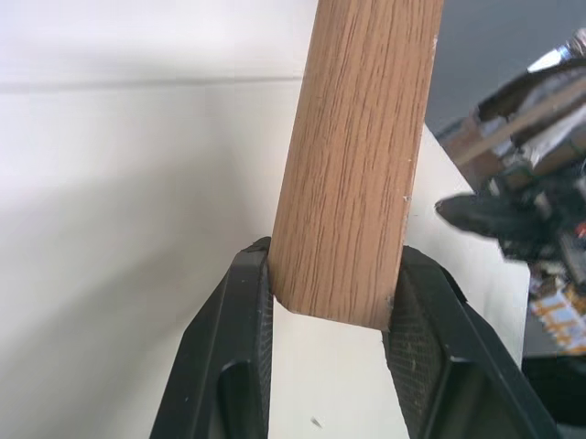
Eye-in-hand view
Query: Check whether the distance from the camera to the spot at (351, 223) exceeds 20 centimeters. Yes or no?
Result: No
Query: What depth does the camera see the spot at (569, 66) at (cm)? Round it.
Result: Approx. 103 centimeters
Query: Distance of the spot at (340, 182) from the lens (cm)? Round it.
Result: Approx. 8 centimeters
Query: Estimate the camera's range to the spot at (363, 65). (Unit: cm) Round it.
Result: Approx. 8 centimeters
